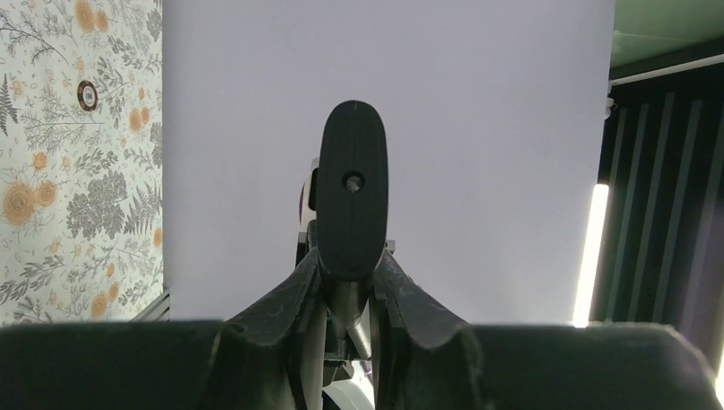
the remote located at (x=353, y=201) camera distance: 0.086m
the remote located at (x=353, y=201) → the spot at (x=49, y=300) length: 0.541m
closer to viewer the spot at (x=204, y=212) vs the spot at (x=49, y=300): the spot at (x=49, y=300)
depth of the spot at (x=439, y=91): 0.818m
the spot at (x=213, y=33) camera distance: 0.768m
the spot at (x=202, y=176) camera depth: 0.804m
the spot at (x=201, y=69) range from camera: 0.775m
